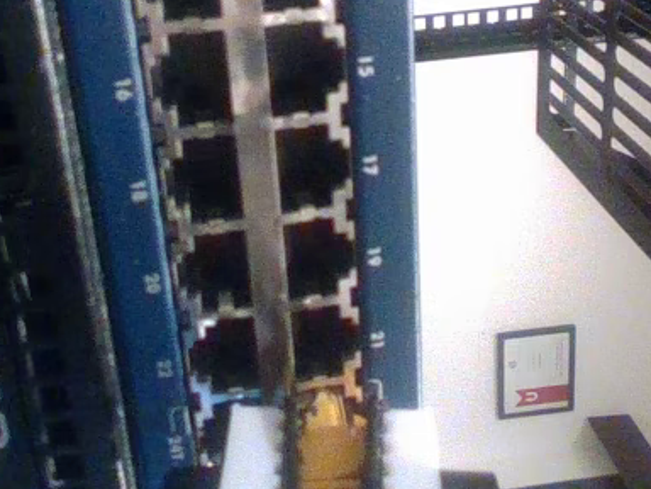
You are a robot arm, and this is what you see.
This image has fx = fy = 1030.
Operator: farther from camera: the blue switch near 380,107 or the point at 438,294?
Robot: The more distant is the point at 438,294.
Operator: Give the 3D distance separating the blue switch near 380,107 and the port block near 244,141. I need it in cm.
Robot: I'd say 1.9 cm.
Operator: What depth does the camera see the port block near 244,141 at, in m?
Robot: Roughly 0.135 m.
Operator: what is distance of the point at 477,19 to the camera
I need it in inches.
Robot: The camera is 34.9 in from the point at 477,19.
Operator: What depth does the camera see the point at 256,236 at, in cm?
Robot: Approximately 14.2 cm.
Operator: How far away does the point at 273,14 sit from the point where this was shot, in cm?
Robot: It's roughly 12.8 cm from the lens.
